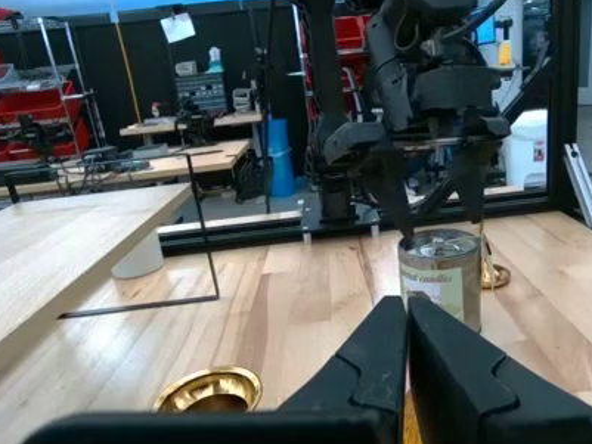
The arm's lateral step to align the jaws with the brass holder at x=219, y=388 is 118 mm left.
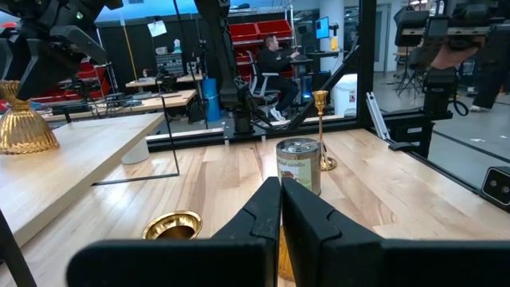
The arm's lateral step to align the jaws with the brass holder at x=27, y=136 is 316 mm left.
